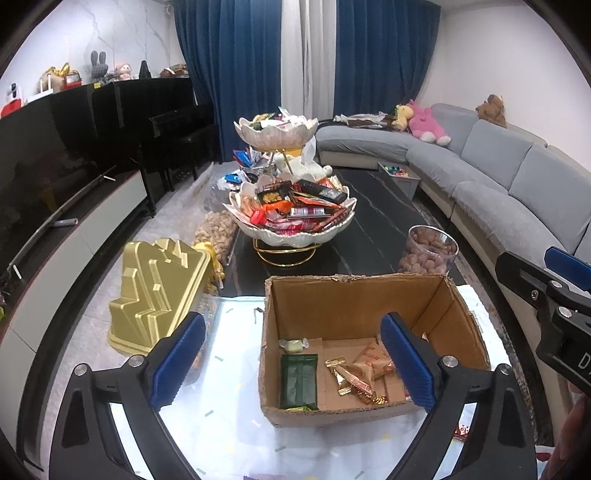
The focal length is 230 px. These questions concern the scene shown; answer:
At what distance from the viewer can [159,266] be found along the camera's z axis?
0.257 metres

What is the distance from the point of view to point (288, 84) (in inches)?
74.30

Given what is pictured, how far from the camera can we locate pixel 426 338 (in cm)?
28.0

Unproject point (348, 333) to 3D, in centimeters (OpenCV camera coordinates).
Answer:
(8.5, 12.7, 32.7)

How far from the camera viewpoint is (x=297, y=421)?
17.8cm

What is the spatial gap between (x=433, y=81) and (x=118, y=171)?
10.972ft

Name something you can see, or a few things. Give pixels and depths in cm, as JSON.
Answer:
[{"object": "white cloth", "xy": [229, 369], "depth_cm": 30.4}, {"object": "open cardboard box", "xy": [354, 306], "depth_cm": 28.0}, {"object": "gold tin", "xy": [155, 291], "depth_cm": 24.8}]

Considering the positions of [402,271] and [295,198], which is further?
[295,198]

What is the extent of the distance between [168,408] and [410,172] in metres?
1.882

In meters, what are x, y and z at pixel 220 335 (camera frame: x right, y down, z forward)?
(-0.123, 0.142, 0.352)

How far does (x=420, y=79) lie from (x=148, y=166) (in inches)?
114.65

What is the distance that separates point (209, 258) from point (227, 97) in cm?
235.8

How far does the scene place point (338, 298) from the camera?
268mm

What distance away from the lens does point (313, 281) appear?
0.252 meters

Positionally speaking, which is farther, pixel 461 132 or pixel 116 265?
pixel 461 132

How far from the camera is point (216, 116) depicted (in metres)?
2.078

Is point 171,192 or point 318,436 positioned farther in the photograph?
point 171,192

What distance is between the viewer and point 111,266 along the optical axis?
1.065 m
